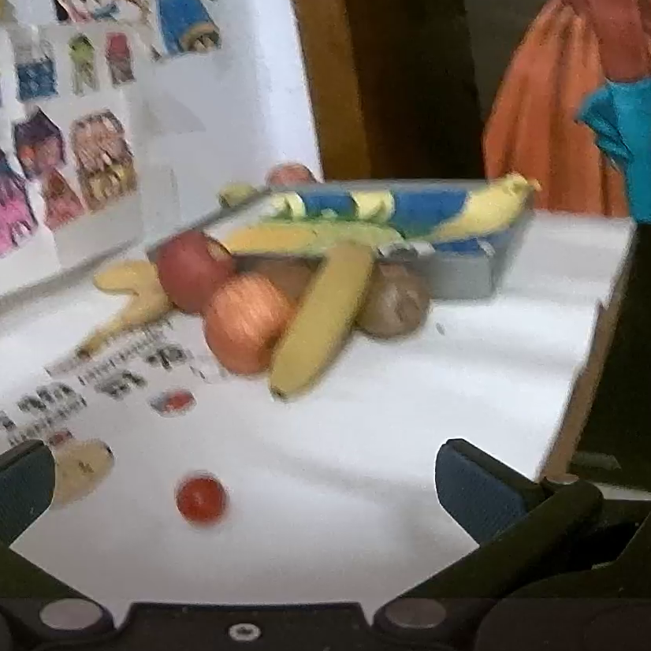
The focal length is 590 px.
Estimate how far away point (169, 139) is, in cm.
70.0
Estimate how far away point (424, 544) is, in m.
0.232
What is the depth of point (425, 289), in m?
0.398
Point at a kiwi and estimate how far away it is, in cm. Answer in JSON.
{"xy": [397, 302], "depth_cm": 39.5}
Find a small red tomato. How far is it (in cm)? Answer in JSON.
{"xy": [200, 497], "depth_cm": 26.8}
